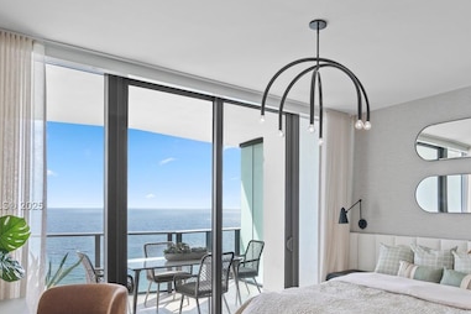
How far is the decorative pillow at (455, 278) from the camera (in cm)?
341.8
